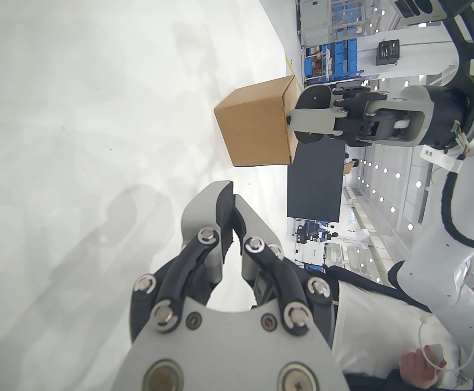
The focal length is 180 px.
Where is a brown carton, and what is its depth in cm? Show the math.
Location: (250, 117)
Endpoints: (218, 123), (286, 120)
Span in pixels = sqrt((286 - 218)^2 + (123 - 120)^2) = 68 px
Real span ≈ 8.1 cm
Distance from the camera = focal length * real span / span in pixels = 180 * 8.1 / 68 = 21.4 cm
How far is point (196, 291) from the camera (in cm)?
7.6
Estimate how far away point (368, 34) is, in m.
4.546
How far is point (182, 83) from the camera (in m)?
0.165
